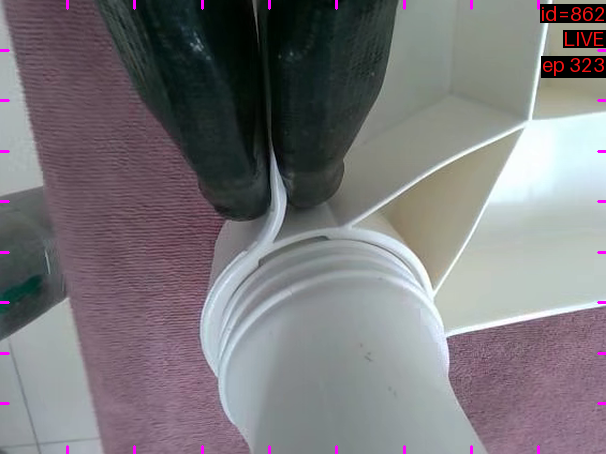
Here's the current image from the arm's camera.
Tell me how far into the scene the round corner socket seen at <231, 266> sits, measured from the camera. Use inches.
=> 3.6
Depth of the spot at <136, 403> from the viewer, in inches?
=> 7.7
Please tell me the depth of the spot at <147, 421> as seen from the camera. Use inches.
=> 7.9
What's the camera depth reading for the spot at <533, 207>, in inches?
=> 7.5
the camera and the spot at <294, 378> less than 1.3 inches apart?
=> no
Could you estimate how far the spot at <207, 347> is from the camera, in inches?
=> 3.9
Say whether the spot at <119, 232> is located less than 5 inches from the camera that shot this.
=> no
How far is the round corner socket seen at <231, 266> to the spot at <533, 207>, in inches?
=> 6.1
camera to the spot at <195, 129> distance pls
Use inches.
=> 2.5
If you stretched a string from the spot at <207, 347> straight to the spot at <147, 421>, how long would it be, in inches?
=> 5.0
